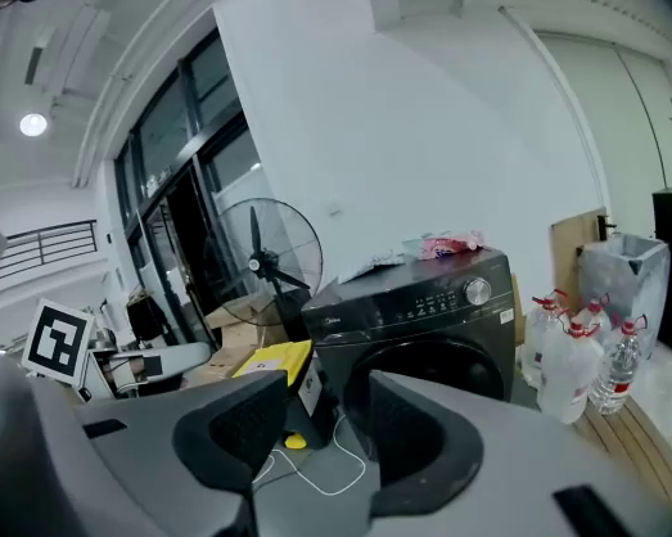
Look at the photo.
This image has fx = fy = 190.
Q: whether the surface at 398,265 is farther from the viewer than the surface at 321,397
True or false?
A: False.
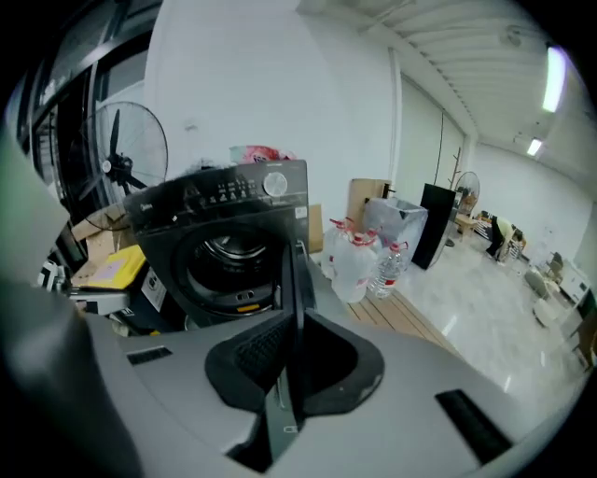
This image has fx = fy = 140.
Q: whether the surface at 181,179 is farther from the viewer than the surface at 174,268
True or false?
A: False.
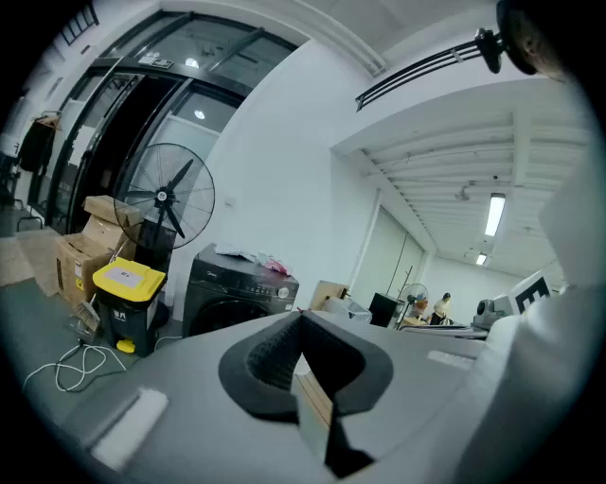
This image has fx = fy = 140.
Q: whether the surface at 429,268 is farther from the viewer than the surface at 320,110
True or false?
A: True.
